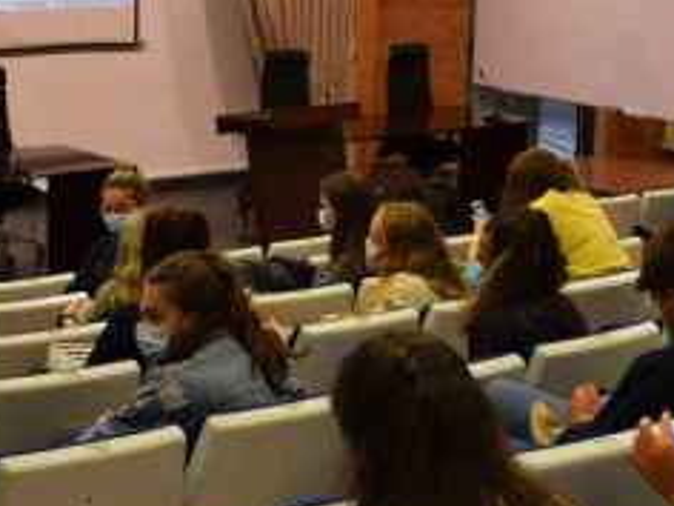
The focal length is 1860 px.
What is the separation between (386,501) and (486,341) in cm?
252

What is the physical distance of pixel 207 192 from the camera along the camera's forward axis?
13.2m

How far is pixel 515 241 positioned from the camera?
5215mm

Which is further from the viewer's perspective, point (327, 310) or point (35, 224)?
point (35, 224)

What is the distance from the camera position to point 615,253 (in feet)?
20.9

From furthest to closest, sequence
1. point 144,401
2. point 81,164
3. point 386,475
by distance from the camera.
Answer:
point 81,164 → point 144,401 → point 386,475

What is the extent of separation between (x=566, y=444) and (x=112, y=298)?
2406 millimetres

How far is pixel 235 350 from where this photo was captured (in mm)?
4370

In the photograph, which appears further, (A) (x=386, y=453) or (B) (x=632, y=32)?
(B) (x=632, y=32)

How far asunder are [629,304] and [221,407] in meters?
2.02

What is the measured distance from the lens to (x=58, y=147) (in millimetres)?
11694

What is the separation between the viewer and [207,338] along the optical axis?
437cm

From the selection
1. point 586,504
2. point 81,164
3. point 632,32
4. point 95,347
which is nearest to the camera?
point 586,504

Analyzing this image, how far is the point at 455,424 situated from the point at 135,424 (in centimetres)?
174

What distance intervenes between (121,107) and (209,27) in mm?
889

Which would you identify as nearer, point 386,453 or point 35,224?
point 386,453

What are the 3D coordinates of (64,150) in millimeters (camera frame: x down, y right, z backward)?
(-608, -1610, -11050)

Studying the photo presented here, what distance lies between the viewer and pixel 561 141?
15.0 meters

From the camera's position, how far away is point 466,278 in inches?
243

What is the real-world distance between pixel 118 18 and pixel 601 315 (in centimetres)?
761

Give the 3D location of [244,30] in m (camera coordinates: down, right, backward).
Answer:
(-1.59, -0.66, -13.31)

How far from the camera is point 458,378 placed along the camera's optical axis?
2776 millimetres

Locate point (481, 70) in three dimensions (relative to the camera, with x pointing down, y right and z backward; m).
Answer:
(-1.38, 1.09, -14.07)
